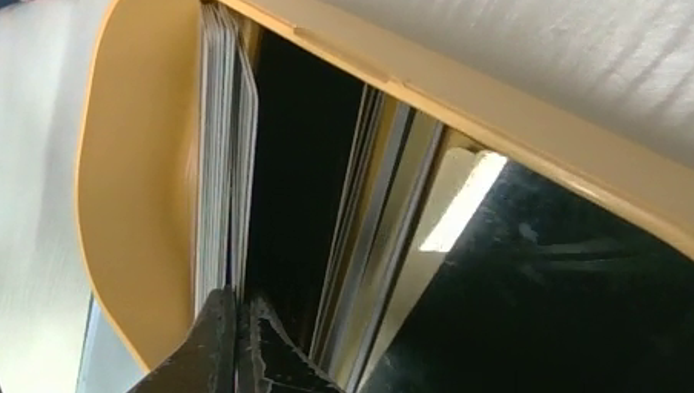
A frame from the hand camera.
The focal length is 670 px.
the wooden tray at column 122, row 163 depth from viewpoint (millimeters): 187
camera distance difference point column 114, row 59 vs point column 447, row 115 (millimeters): 68
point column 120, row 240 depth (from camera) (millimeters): 190
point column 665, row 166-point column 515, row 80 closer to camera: point column 665, row 166
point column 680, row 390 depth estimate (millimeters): 109
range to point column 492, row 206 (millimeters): 133
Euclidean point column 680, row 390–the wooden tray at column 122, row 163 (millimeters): 146
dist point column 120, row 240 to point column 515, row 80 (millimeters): 117
